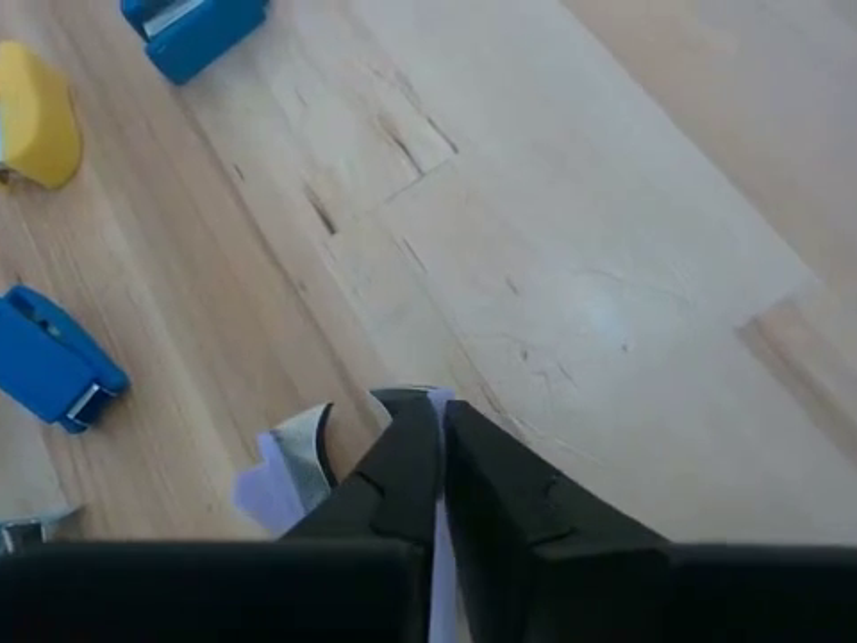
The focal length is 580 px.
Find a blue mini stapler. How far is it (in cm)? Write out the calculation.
Pixel: (13, 333)
Edge pixels: (6, 390), (64, 311)
Size in pixels = √((64 − 6)² + (390 − 311)²) = 98 px
Actual size ≈ 2.4 cm
Distance from the camera = focal length × actual size / size in pixels = 580 × 2.4 / 98 = 14.2 cm
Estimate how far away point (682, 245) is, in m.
0.127
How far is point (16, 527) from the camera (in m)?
0.122
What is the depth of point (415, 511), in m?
0.065
